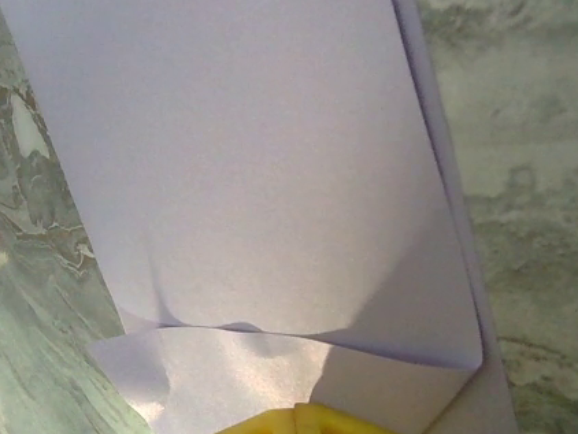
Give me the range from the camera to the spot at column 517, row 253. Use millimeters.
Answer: 55
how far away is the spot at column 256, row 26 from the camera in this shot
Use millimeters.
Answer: 72
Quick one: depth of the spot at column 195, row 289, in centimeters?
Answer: 10.6
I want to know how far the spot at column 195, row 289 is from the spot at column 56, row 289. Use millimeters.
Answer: 87
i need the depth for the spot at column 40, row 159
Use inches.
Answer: 5.7
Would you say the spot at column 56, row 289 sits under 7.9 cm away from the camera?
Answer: Nope
